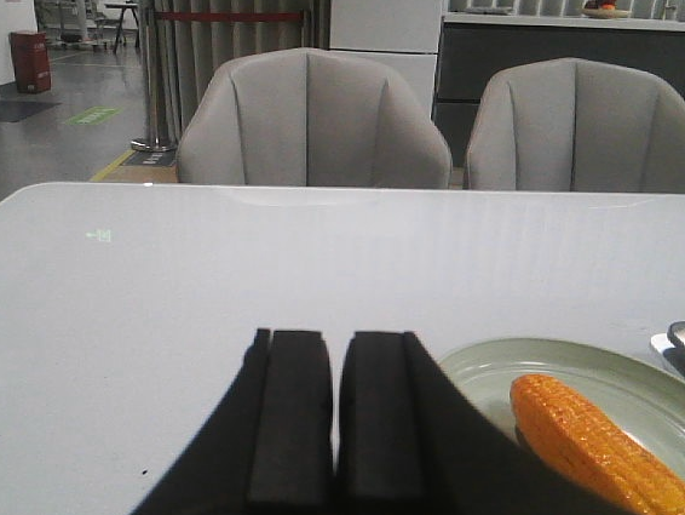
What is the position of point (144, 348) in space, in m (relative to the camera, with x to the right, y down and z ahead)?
(-0.156, 0.071, 0.471)

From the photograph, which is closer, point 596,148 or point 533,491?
point 533,491

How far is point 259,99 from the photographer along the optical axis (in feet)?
3.531

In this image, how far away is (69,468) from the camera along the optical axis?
1.165ft

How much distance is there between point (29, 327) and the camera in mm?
492

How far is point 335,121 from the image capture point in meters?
1.116

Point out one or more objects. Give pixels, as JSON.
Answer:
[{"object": "plate", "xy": [519, 368]}]

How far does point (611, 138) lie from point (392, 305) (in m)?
0.814

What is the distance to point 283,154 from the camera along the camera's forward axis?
1.114 meters

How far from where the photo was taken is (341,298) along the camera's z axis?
1.836ft

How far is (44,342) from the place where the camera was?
475mm

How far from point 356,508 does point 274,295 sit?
48.8 centimetres

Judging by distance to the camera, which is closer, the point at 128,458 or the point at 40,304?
the point at 128,458

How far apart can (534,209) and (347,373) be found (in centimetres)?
76.0

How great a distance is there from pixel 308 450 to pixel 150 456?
0.321 meters

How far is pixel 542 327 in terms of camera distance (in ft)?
1.717

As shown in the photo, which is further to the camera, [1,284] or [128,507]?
[1,284]

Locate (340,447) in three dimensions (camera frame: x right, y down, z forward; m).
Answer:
(0.000, 0.028, 0.089)
